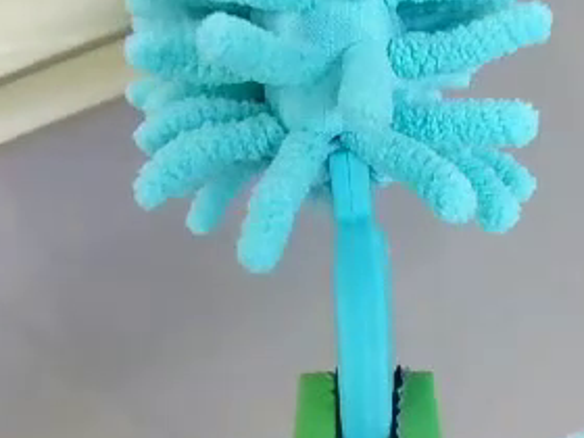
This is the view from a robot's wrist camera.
[request] i need the depth for point (560, 399)
Round it.
[reply] approximately 24 inches
[request] Which one is deeper in the image, point (88, 36) or point (359, 126)?
[reply] point (88, 36)
[request] Now find how far point (124, 268) is from point (217, 399). Round it.
[reply] approximately 5 inches
[request] Is it the case that point (84, 74) lies farther from the camera than point (124, 268)?
[reply] no
[request] How far back from the lens is point (217, 399)? Round it.
[reply] approximately 21 inches
